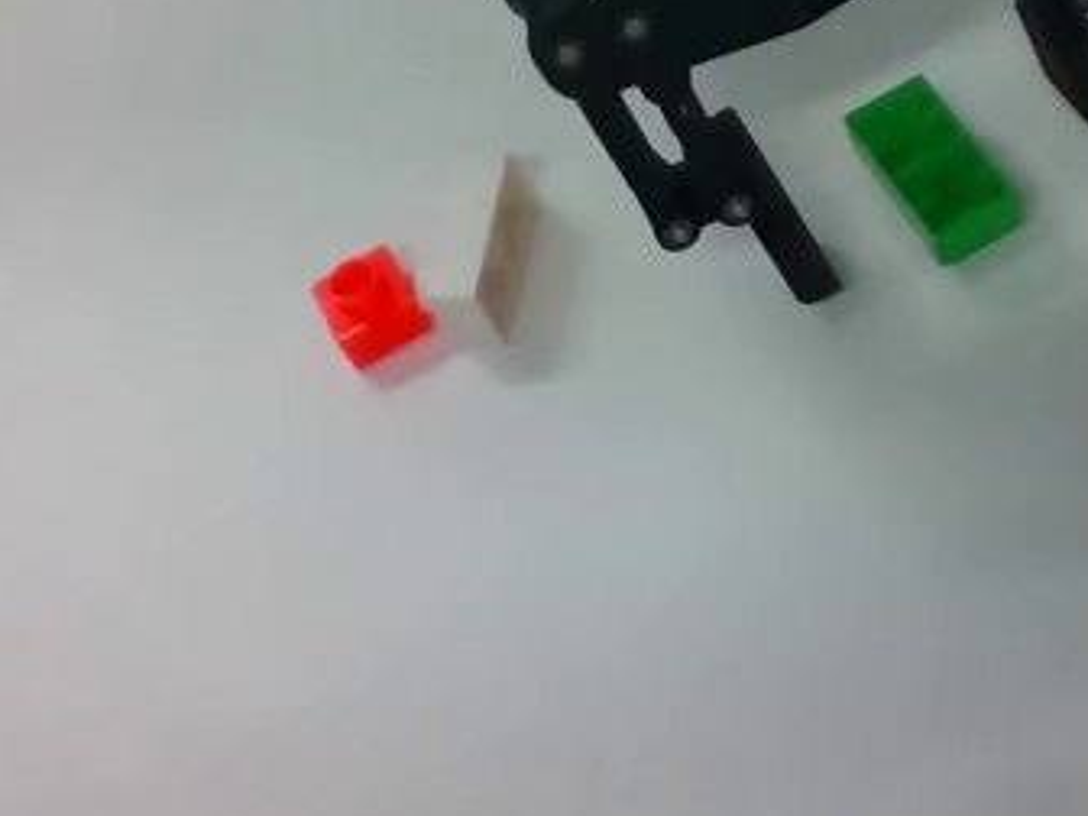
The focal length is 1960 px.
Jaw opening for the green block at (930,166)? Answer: 1.6 centimetres.
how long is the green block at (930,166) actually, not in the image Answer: 3.2 centimetres.
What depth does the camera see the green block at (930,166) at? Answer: 32.0 centimetres.
